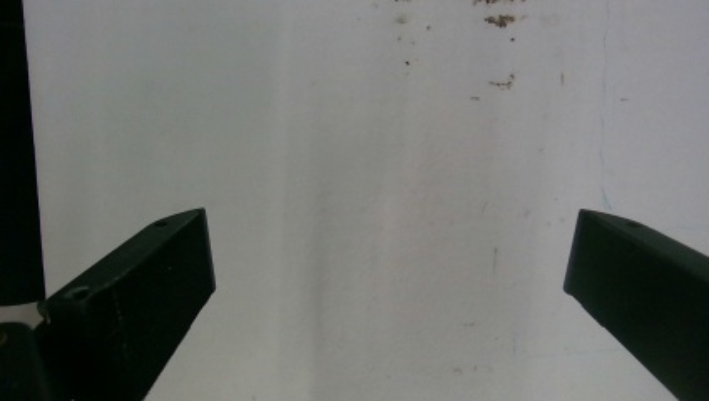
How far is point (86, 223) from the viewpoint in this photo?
0.184 meters

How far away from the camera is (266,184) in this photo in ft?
0.623

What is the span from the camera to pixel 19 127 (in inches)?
6.98

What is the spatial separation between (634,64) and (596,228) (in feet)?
0.571

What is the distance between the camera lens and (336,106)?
190 mm

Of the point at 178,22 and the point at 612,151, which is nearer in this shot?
the point at 178,22

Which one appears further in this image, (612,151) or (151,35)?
(612,151)

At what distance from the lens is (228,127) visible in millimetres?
186

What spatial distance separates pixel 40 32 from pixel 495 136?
0.235 m

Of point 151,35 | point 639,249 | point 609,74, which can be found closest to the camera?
point 639,249

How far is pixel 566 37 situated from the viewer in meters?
0.198

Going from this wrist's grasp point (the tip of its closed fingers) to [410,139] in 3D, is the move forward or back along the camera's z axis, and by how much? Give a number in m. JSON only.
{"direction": "forward", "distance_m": 0.082}

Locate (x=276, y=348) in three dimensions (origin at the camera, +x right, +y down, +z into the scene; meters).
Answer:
(-0.042, 0.081, 0.197)

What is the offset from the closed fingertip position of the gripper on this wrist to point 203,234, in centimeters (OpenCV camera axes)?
(-4.6, 0.2, -2.2)

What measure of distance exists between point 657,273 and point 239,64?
183mm

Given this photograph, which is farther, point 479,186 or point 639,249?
point 479,186

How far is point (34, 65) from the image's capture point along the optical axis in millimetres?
176

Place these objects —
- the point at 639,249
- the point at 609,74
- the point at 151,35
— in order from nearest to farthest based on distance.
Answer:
the point at 639,249
the point at 151,35
the point at 609,74

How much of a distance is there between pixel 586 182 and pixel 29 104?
29.5cm

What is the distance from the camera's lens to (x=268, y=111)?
18.7 cm

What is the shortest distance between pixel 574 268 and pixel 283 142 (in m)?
0.142

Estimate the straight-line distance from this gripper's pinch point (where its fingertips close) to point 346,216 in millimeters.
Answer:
83

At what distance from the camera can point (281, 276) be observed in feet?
0.637

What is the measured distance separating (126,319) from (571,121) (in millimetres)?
222

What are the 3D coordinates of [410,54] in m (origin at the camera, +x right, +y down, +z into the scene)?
(0.030, -0.077, 0.191)

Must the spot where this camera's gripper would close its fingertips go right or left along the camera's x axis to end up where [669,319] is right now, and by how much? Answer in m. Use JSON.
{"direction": "right", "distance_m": 0.051}

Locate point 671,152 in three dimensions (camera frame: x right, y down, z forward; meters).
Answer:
(0.183, -0.027, 0.208)
